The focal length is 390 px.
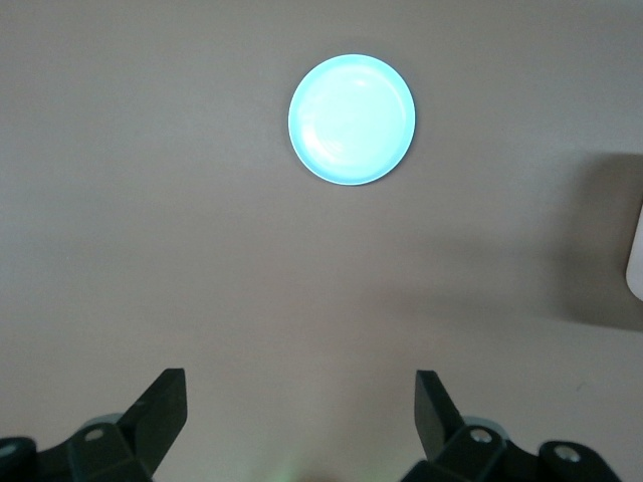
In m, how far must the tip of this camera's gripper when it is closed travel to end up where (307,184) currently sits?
0.47

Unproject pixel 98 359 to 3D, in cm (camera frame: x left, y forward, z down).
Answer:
(41.4, 70.7, 21.0)

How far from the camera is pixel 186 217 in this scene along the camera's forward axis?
2.109 feet

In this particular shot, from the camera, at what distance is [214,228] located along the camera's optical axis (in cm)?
64.0

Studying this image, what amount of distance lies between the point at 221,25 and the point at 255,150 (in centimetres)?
19.2

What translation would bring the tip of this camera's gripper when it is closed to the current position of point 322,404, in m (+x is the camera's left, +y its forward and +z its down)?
(-0.006, 0.505, 0.211)

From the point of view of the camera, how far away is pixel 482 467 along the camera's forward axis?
0.09 metres

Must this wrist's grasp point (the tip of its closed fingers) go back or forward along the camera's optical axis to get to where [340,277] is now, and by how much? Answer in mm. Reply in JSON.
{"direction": "forward", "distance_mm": 464}

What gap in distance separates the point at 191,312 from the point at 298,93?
40.2cm

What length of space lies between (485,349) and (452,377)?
7.0 centimetres

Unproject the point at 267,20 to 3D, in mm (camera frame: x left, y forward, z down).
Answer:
(85, 579, -337)

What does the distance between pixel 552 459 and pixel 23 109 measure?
0.83 meters

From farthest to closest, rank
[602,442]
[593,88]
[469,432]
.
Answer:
[602,442] → [593,88] → [469,432]

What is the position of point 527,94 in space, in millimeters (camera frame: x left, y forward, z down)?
(-291, 553, -216)

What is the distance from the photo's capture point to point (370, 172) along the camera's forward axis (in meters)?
0.59

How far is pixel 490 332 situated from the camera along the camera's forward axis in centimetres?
61.5

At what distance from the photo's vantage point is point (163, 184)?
639mm

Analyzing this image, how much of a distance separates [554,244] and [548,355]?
0.18 metres

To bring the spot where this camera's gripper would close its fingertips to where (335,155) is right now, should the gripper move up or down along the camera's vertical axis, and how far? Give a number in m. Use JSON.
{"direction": "up", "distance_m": 0.199}

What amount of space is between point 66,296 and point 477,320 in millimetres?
710

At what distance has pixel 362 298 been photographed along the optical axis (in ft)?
2.07

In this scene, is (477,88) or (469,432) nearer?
(469,432)

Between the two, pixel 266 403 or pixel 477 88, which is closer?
pixel 477 88

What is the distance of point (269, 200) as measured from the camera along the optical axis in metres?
0.62

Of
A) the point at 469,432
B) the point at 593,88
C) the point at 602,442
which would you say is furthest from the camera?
the point at 602,442

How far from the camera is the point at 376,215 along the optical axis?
23.87 inches

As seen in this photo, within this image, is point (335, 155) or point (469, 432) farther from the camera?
point (335, 155)
